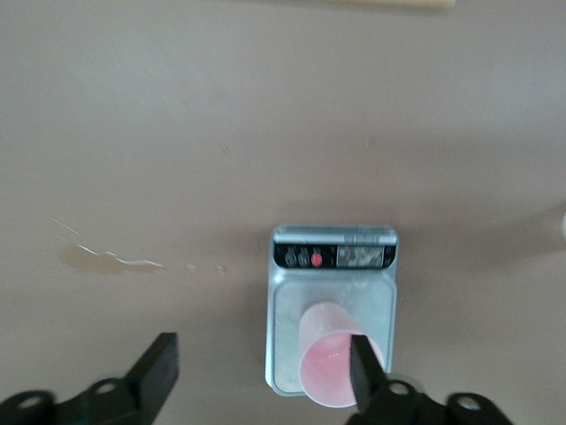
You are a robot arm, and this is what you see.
1. Need depth of point column 155, row 344 from the camera. (in cm) Just the number.
14.1
2. What is the Euclidean distance between point column 340, row 158 and point column 238, row 159, in cm? Just the number.
11.4
3. How far is point column 54, row 66 from where the picture was taken, in cm? Just the number.
33.8
4. How far off is point column 304, row 382 from point column 155, row 344, in cm? Just the number.
22.3
